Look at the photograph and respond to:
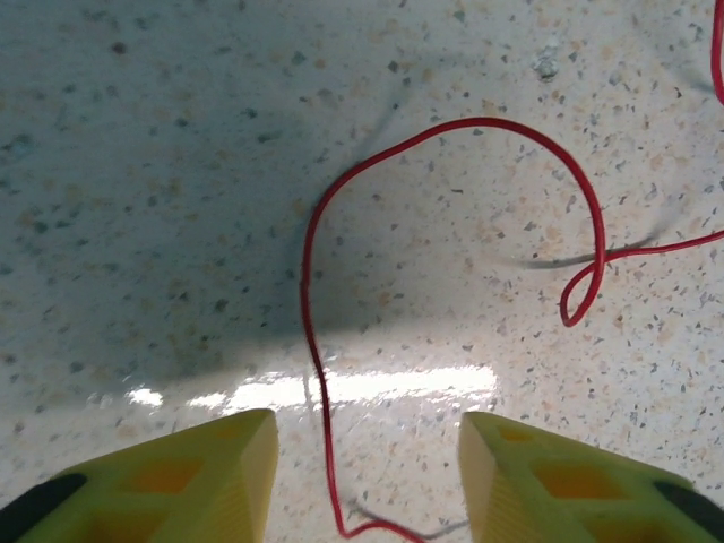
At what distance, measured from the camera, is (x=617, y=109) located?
117mm

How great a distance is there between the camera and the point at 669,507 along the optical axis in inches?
2.24

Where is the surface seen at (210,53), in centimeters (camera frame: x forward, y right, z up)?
(9.1, -3.1, 4.5)

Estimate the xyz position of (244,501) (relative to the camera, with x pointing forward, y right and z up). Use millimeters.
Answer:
(71, -19, -37)

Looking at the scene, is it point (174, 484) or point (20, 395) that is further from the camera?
point (20, 395)

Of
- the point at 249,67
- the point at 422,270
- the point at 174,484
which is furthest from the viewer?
the point at 422,270

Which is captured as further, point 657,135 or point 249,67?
point 657,135

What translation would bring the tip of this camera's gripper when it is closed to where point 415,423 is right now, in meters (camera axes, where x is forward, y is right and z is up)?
(0.033, 0.014, -0.009)

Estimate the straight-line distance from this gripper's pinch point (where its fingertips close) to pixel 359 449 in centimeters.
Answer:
3.4

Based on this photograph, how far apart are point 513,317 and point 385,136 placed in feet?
0.204

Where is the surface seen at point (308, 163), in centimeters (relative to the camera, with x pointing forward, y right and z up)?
(10.1, -1.2, 2.5)

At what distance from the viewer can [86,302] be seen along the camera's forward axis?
0.097m

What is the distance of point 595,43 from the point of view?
0.364 ft

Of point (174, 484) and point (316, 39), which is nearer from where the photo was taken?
point (174, 484)

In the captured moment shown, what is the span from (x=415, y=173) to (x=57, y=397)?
0.099 m

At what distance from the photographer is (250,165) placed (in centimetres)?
9.8

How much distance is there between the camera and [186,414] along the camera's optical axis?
10.8 centimetres

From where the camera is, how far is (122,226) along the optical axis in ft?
0.311

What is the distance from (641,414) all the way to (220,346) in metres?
0.139

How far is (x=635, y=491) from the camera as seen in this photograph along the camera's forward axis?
60 mm

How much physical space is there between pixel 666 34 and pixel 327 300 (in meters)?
0.113

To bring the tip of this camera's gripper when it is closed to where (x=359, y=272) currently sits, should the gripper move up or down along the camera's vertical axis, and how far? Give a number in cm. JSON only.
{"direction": "up", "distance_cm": 3.4}

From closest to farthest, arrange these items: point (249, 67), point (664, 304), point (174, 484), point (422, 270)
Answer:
point (174, 484), point (249, 67), point (422, 270), point (664, 304)

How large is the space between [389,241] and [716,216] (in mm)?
106

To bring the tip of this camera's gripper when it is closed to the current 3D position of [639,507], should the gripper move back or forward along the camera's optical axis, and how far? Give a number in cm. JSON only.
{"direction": "back", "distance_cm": 3.6}

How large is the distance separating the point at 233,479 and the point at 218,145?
0.219 feet

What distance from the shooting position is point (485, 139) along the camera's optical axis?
0.110 m
